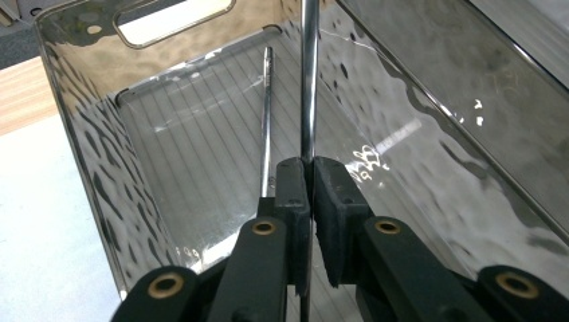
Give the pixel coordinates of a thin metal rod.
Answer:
(309, 74)

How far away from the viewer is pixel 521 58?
0.143 meters

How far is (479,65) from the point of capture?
16.5cm

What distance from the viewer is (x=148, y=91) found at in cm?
22.9

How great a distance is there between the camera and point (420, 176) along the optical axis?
0.170 m

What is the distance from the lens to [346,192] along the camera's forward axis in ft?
0.268

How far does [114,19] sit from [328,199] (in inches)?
7.47

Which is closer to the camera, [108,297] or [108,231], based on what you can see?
[108,231]

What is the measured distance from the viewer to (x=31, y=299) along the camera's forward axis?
173 mm

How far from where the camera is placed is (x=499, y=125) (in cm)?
17.0

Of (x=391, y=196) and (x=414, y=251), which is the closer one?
(x=414, y=251)

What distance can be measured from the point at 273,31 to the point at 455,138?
0.584 feet

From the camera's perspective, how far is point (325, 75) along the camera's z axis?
0.217 meters

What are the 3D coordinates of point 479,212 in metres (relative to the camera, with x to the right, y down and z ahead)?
(0.095, 0.025, 0.140)

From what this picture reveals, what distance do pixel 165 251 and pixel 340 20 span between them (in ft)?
0.547

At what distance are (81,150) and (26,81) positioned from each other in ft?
0.686

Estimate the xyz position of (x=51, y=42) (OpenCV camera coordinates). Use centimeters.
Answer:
(-13.3, -6.8, 16.5)

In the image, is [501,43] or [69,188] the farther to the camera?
[69,188]
